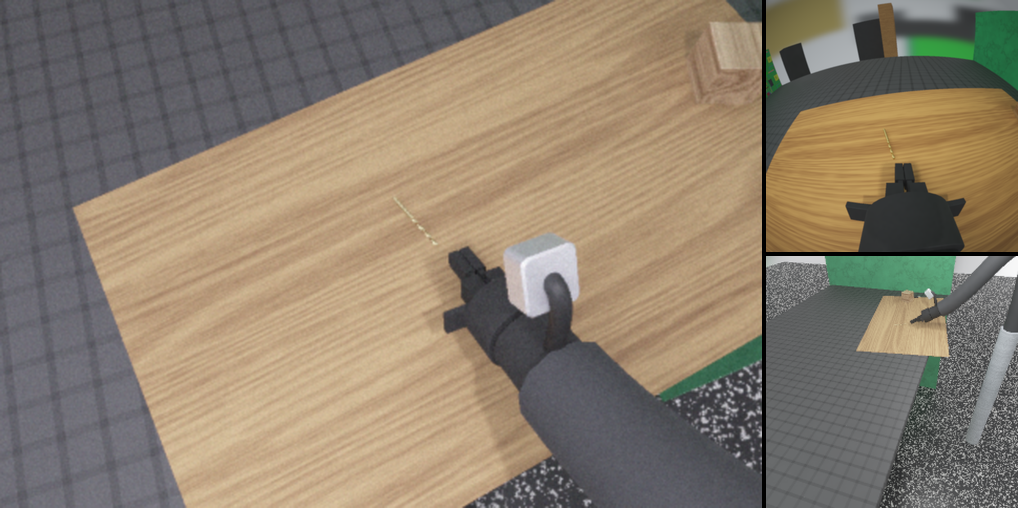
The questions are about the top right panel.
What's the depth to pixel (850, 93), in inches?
13.0 in
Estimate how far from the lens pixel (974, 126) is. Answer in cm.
18.8 cm
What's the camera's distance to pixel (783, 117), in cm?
30.0 cm
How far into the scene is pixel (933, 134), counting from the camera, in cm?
18.6 cm
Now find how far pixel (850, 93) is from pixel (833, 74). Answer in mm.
352 mm
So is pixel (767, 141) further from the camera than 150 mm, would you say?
yes
